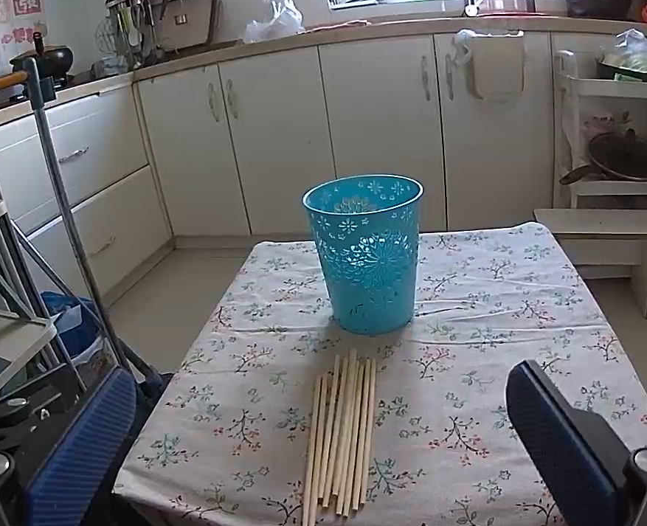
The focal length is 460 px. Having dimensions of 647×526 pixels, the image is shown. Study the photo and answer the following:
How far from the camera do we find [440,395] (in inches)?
16.61

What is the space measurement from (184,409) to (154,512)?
0.405 ft

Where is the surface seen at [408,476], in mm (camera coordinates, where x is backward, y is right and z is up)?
(-339, 69, -175)

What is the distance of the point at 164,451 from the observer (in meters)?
0.387

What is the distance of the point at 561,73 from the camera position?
107.6 centimetres

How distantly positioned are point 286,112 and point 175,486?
1.325m

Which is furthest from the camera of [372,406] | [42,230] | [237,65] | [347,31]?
[237,65]

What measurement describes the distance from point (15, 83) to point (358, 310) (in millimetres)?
600

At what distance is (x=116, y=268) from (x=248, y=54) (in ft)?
2.918

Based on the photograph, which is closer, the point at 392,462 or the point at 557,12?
the point at 392,462

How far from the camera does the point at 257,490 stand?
0.342 m

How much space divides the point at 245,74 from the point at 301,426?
1322 mm

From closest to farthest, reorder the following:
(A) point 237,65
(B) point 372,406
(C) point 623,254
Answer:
(B) point 372,406
(C) point 623,254
(A) point 237,65

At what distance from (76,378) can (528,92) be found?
140.7 cm

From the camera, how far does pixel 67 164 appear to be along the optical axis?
127.4cm

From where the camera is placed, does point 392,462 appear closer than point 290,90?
Yes

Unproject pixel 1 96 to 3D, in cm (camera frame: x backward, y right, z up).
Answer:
(-137.4, -127.3, 64.3)

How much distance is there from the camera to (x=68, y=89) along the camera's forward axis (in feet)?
4.039

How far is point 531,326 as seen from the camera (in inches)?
19.14

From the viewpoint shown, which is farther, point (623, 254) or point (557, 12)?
point (557, 12)

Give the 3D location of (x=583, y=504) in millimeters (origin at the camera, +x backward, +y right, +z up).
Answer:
(-68, 50, -48)

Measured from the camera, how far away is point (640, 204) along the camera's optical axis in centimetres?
109.0

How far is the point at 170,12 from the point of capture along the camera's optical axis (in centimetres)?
177.7
